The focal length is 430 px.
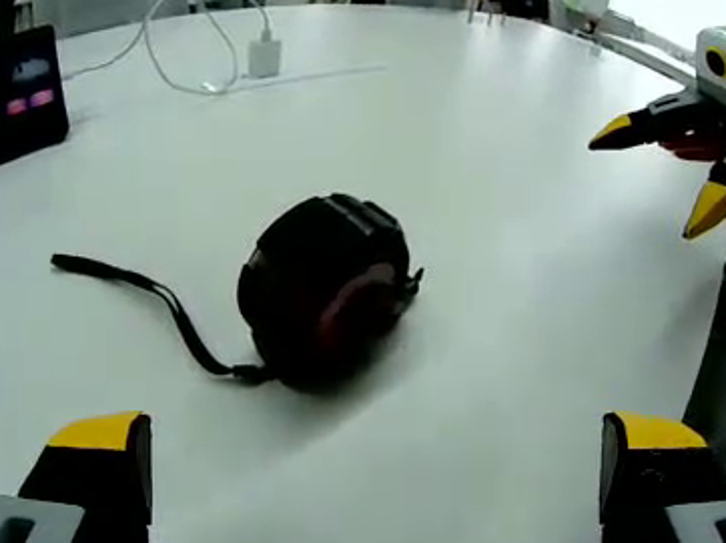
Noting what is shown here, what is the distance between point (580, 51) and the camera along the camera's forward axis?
1.248 metres

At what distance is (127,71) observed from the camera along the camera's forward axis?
1.807 feet

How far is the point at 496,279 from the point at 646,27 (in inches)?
207.96

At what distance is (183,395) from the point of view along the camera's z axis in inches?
7.99

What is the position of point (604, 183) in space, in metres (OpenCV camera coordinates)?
(0.290, -0.101, 0.445)

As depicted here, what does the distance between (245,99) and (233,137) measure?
11.4 centimetres

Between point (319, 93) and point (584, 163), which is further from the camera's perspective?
point (319, 93)

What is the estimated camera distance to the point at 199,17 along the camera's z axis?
886 mm

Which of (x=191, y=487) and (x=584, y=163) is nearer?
(x=191, y=487)

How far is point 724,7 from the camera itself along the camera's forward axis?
2.637 metres

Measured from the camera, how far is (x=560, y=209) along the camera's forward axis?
15.09 inches

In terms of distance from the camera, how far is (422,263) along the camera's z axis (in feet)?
0.999

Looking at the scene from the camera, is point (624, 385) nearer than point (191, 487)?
No

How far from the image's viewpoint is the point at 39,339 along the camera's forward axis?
0.211 metres

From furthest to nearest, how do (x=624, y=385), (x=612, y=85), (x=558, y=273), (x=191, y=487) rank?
(x=612, y=85) → (x=558, y=273) → (x=624, y=385) → (x=191, y=487)

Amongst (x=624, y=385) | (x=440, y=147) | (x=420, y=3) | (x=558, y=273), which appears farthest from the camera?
(x=420, y=3)

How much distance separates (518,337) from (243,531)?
19.9 centimetres

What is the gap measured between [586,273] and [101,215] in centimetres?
40.2

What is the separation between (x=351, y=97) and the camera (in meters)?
0.533

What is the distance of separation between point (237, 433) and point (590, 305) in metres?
0.256

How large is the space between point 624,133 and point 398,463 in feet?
0.998

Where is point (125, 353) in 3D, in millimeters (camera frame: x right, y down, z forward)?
(-137, 50, 216)

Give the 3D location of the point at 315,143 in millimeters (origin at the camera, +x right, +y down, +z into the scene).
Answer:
(-50, -131, 422)
